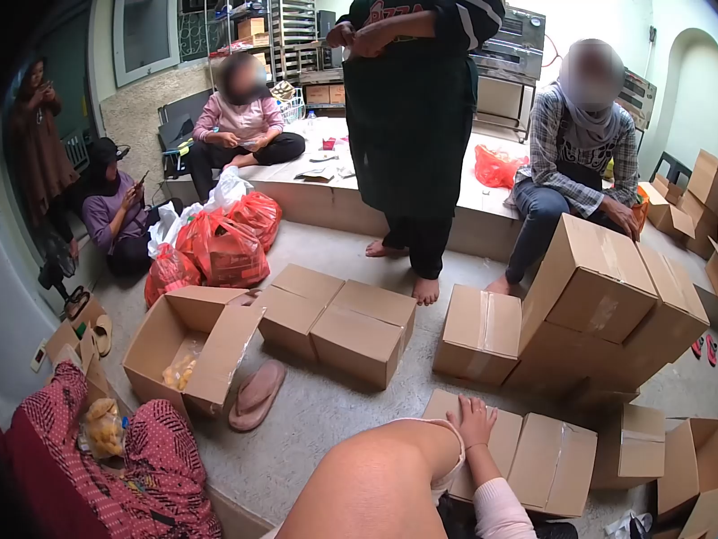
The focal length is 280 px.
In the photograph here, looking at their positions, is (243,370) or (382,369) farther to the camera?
(243,370)

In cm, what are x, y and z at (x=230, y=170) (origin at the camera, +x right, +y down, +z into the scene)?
(-67.3, -51.3, 125.3)

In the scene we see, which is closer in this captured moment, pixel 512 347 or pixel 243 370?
pixel 512 347

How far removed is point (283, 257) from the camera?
130.6 cm

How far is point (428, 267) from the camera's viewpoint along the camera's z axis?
1.025 m

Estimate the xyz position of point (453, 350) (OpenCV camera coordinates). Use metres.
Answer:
(0.257, 0.224, 0.707)

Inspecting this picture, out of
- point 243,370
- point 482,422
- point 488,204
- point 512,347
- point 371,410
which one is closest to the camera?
point 482,422

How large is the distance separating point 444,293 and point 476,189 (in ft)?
1.807

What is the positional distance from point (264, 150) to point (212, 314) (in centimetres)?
112.0

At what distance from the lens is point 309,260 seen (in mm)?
1261

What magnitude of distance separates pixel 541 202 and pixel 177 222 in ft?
5.243

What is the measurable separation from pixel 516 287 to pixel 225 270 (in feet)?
3.846

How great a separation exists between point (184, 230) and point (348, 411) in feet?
3.510

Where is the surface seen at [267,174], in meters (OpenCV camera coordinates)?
(-0.519, -0.531, 1.432)

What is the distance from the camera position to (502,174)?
3.839ft

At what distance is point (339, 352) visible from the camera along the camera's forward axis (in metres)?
0.728

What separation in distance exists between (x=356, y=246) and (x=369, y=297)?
516 mm

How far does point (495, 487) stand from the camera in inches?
12.15

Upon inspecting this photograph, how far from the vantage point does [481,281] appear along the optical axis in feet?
3.522

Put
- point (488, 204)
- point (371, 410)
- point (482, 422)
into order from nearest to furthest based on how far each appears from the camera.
point (482, 422)
point (371, 410)
point (488, 204)

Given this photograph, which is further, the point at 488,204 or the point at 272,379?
the point at 488,204

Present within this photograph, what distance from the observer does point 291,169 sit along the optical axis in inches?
56.35

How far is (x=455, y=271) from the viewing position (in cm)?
114.8
